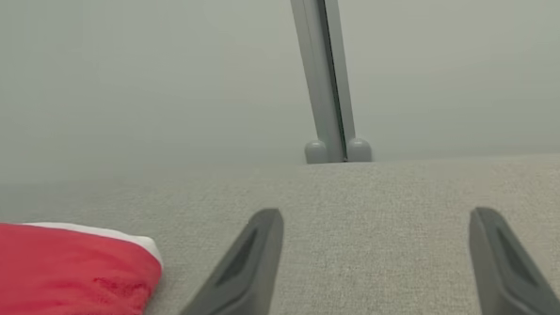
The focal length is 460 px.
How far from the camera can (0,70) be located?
0.876m

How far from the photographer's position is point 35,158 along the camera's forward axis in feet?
3.151

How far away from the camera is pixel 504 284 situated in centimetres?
7.7

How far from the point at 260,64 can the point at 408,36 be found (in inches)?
9.09

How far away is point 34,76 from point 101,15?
0.183 metres

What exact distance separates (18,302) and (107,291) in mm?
41

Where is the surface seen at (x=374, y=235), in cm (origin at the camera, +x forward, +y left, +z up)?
(31.4, -6.4, -5.4)

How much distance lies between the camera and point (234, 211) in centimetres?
38.4

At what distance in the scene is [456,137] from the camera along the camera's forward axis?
70.6 centimetres

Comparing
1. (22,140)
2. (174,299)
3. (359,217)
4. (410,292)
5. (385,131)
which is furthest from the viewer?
(22,140)

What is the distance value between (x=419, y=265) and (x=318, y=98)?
50.1 centimetres

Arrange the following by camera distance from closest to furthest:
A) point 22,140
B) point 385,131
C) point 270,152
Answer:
point 385,131 < point 270,152 < point 22,140

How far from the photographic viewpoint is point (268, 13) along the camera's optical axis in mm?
701

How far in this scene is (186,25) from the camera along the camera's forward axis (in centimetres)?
74.5

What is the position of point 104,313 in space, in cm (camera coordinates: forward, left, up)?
(26.0, 9.1, -8.2)

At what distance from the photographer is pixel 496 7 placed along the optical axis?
0.597 m

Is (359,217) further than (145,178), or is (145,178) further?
(145,178)

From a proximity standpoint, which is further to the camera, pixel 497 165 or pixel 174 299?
pixel 497 165

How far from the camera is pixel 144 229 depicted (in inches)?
15.10

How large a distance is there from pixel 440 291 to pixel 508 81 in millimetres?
495

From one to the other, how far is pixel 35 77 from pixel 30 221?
49.9 cm

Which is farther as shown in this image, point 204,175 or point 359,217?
point 204,175

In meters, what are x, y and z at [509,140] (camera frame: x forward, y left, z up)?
(0.681, -0.356, 0.028)
